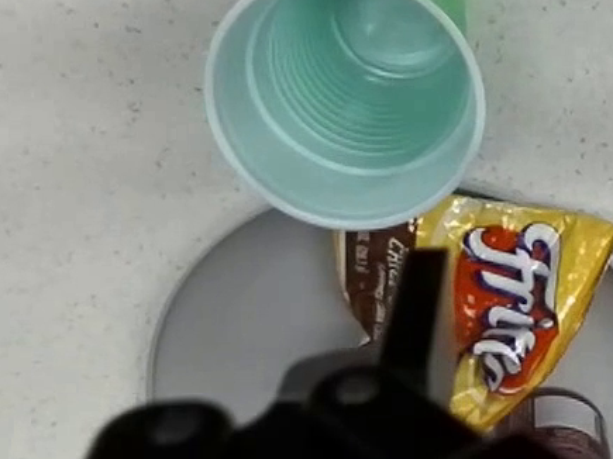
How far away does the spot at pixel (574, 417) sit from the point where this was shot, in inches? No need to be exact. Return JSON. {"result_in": 20}
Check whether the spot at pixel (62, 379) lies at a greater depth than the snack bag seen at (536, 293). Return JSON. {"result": true}
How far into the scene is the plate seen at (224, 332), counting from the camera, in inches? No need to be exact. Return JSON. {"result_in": 21}
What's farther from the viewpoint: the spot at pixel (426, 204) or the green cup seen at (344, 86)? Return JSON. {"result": "green cup seen at (344, 86)"}
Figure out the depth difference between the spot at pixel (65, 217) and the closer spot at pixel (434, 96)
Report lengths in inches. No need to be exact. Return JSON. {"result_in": 4}
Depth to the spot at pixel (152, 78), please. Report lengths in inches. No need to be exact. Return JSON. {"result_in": 19}
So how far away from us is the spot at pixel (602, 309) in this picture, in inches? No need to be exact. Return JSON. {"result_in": 19}
